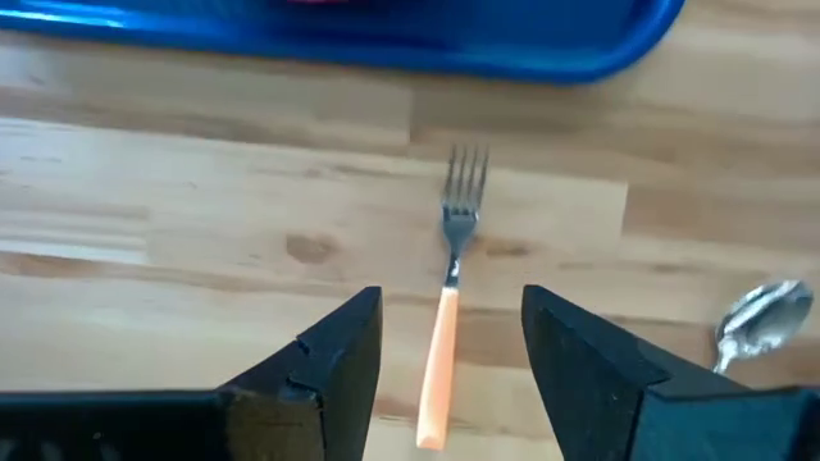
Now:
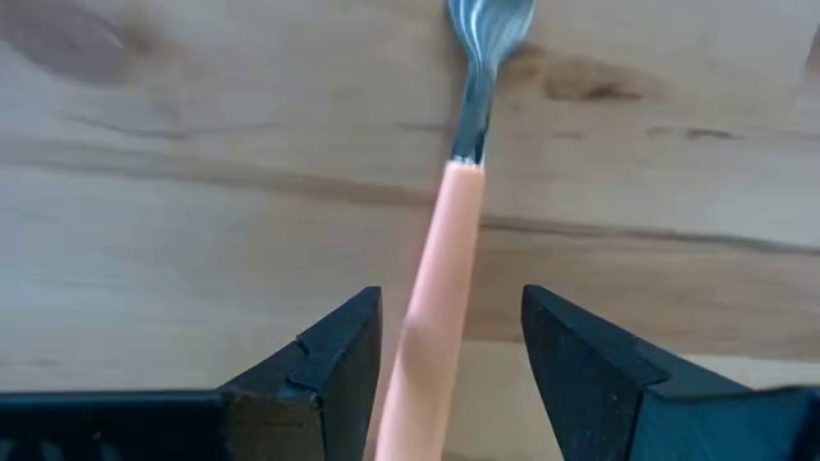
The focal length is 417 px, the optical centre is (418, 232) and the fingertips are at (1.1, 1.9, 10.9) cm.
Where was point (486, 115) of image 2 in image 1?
[458, 267]
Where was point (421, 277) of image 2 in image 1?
[433, 340]
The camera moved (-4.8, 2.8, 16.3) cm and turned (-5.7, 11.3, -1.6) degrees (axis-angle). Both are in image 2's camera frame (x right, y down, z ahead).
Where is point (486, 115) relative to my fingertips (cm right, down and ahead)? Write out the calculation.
Same point in image 1: (458, 267)
Lens distortion: small
With the camera's turn undone = (458, 267) rotated by (5.7, -11.3, 1.6) degrees = (375, 225)
Parallax in x = 375 - 486 = -111 px
Pixels from centre = 375 - 418 = -43 px
Depth = (focal length · move right - pixels from centre · move ahead) / parallax = (417 · (-4.8) - (-43) · 16.3) / (-111) = (-2001.6 - (-700.9)) / (-111) = -1300.7 / (-111) = 11.7 cm
Right of the camera = (x - centre x) · depth / focal length = (486 - 418) · 11.7 / 417 = 1.9 cm
Down from the camera = (y - centre y) · depth / focal length = (115 - 232) · 11.7 / 417 = -3.3 cm
From the fingertips = (right, down, depth) - fingertips = (1.9, -3.3, 11.7) - (1.1, 1.9, 10.9) = (0.8, -5.2, 0.8) cm
Between the fingers? no
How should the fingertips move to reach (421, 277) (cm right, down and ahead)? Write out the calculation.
Same point in image 1: (433, 340)
Lens distortion: small
With the camera's turn undone = (433, 340) rotated by (5.7, -11.3, 1.6) degrees = (348, 297)
Parallax in x = 348 - 421 = -73 px
Pixels from centre = 348 - 418 = -70 px
Depth = (focal length · move right - pixels from centre · move ahead) / parallax = (417 · (-4.8) - (-70) · 16.3) / (-73) = (-2001.6 - (-1141)) / (-73) = -860.6 / (-73) = 11.8 cm
Right of the camera = (x - centre x) · depth / focal length = (421 - 418) · 11.8 / 417 = 0.1 cm
Down from the camera = (y - centre y) · depth / focal length = (277 - 232) · 11.8 / 417 = 1.3 cm
From the fingertips = (right, down, depth) - fingertips = (0.1, 1.3, 11.8) - (1.1, 1.9, 10.9) = (-1.0, -0.6, 0.9) cm
Between the fingers? maybe
